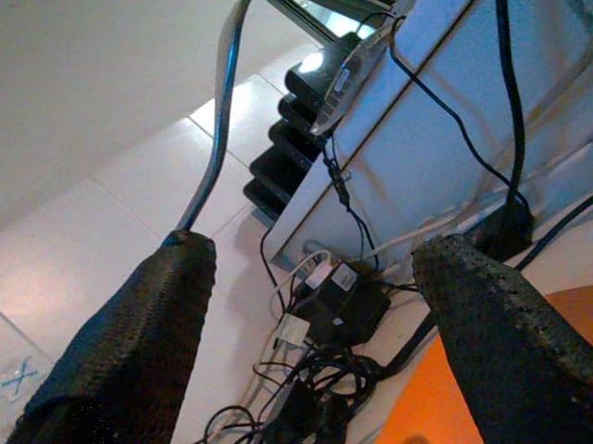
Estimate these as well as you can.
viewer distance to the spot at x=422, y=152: 0.42 m
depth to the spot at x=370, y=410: 0.40 m
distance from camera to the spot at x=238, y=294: 0.76 m
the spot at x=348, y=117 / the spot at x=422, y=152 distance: 0.10 m
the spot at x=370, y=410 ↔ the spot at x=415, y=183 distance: 0.27 m
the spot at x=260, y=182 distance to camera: 0.81 m
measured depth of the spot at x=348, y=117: 0.44 m
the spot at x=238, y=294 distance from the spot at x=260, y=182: 0.24 m
